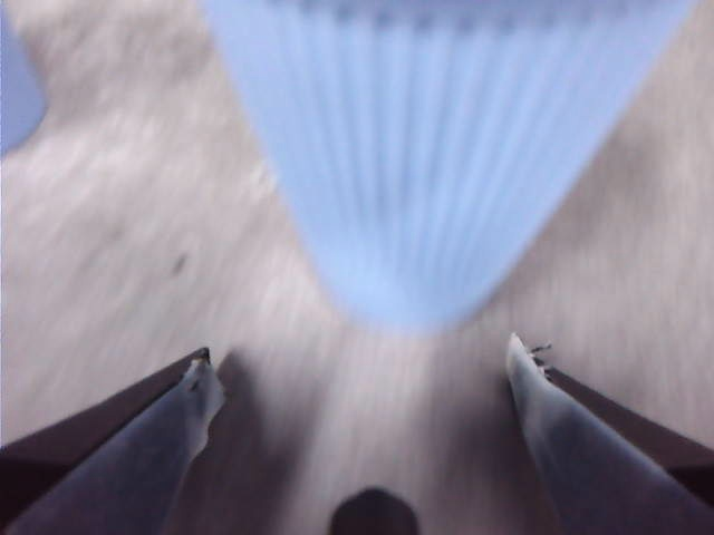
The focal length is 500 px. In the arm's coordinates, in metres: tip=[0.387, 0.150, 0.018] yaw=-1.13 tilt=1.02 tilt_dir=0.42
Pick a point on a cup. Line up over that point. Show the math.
Cup: pixel (445, 144)
Where the gripper would land: (365, 362)
Offset right in the image ≈ 0.008 m
Offset up in the image ≈ -0.006 m (measured parallel to the ground, though from here the point appears above the landing spot)
Image right, in the arm's axes = (cos(yaw), sin(yaw)) = (cos(-1.13), sin(-1.13)) = (0.427, -0.904)
Image up, in the arm's axes = (-sin(yaw), cos(yaw)) = (0.904, 0.427)
Move = offset right × image right + offset up × image up = 0.008 × (0.427, -0.904) + (-0.006) × (0.904, 0.427) = (-0.002, -0.010) m
Target = tip + move = (0.387, 0.150) + (-0.002, -0.010) = (0.385, 0.140) m
Length of the move = √((-0.002)² + (-0.010)²) = 0.010 m
Lined up before moving (within 0.02 m)? 0.010 < 0.02, so yes
